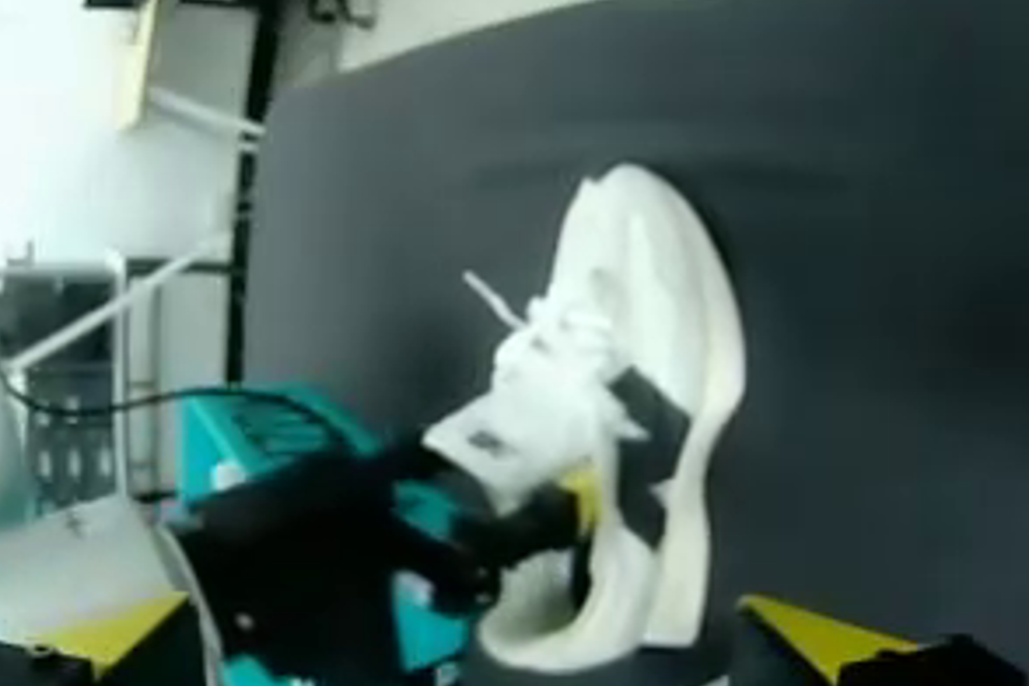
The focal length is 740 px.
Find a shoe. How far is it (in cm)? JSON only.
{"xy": [621, 372], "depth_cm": 38.5}
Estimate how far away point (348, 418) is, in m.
0.792
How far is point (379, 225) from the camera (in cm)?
73.8
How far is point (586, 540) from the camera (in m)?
0.400
